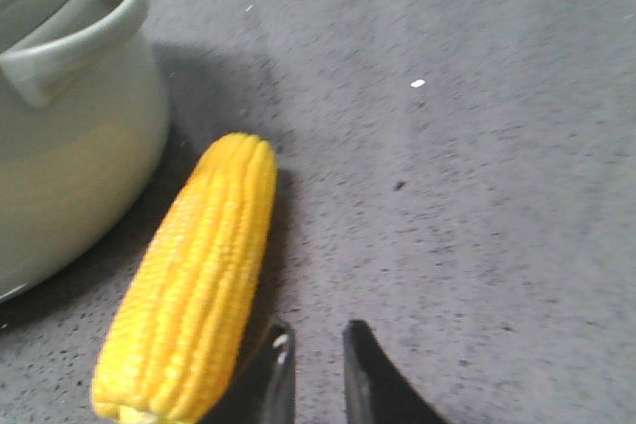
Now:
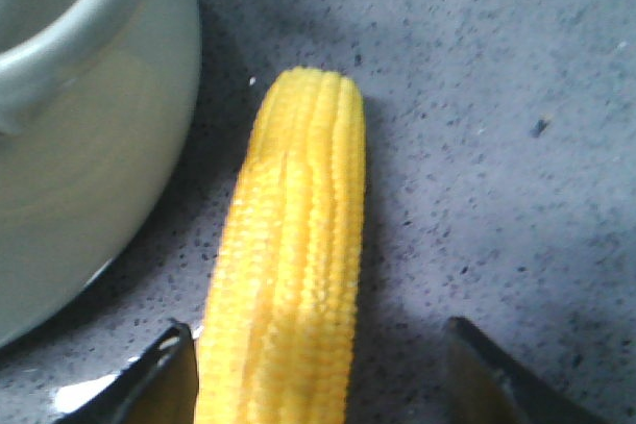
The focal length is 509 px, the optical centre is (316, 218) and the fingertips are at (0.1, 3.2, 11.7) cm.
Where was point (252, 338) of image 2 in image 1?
[170, 269]
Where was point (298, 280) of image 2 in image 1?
[210, 238]
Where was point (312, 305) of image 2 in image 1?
[218, 254]
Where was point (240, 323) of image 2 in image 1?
[163, 262]
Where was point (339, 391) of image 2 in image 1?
[234, 323]
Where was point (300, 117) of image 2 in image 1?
[227, 153]
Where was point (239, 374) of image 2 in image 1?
[156, 290]
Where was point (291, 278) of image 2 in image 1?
[205, 236]
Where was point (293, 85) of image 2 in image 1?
[226, 140]
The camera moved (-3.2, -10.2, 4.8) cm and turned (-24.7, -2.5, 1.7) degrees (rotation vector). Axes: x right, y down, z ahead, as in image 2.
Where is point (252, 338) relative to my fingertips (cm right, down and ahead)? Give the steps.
Match in image 1: (170, 269)
Lens distortion: small
Corrected for the turn = (170, 269) rotated by (24.7, 2.5, -1.7) degrees = (186, 48)
Disparity in y = 48 − 338 = -290 px
Pixels from centre = 48 − 218 = -170 px
Depth = (focal length × move down − pixels from centre × move ahead) / disparity = (509 × (-10.2) − (-170) × 4.8) / (-290) = (-5191.8 − (-816)) / (-290) = -4375.8 / (-290) = 15.1 cm
Right of the camera = (x − centre x) × depth / focal length = (252 − 316) × 15.1 / 509 = -1.9 cm
Down from the camera = (y − centre y) × depth / focal length = (338 − 218) × 15.1 / 509 = 3.6 cm
Offset = (right, down, depth) − fingertips = (-1.9, 3.6, 15.1) − (0.1, 3.2, 11.7) = (-2.0, 0.4, 3.4) cm
Between the fingers? no
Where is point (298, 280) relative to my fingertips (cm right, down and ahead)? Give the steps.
Match in image 1: (210, 238)
Lens distortion: small
Corrected for the turn = (210, 238) rotated by (24.7, 2.5, -1.7) degrees = (223, 12)
Disparity in y = 12 − 280 = -268 px
Pixels from centre = 12 − 218 = -206 px
Depth = (focal length × move down − pixels from centre × move ahead) / disparity = (509 × (-10.2) − (-206) × 4.8) / (-268) = (-5191.8 − (-988.8)) / (-268) = -4203 / (-268) = 15.7 cm
Right of the camera = (x − centre x) × depth / focal length = (298 − 316) × 15.7 / 509 = -0.6 cm
Down from the camera = (y − centre y) × depth / focal length = (280 − 218) × 15.7 / 509 = 1.9 cm
Offset = (right, down, depth) − fingertips = (-0.6, 1.9, 15.7) − (0.1, 3.2, 11.7) = (-0.7, -1.3, 4.0) cm
Between the fingers? no
